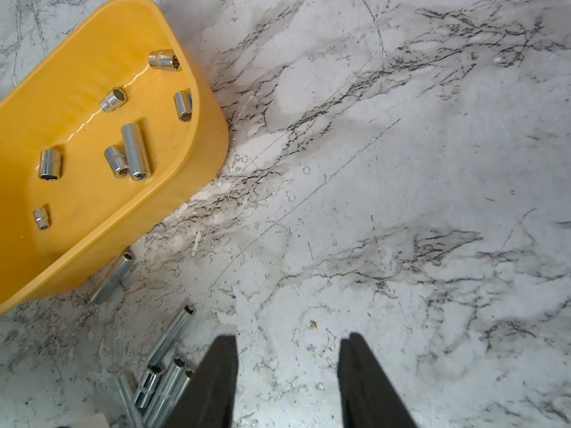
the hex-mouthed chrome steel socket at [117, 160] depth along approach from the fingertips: 20.3cm
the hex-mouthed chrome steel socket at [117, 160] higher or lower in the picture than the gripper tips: Higher
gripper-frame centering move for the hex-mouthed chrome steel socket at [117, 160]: Left by 15.5cm / down by 3.6cm
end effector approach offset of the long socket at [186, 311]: 11.7cm
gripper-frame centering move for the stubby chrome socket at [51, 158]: Left by 23.7cm / down by 4.8cm
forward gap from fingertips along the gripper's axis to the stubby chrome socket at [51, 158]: 23.3cm
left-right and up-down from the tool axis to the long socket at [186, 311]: Left by 8.0cm / down by 11.4cm
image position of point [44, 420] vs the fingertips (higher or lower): Lower
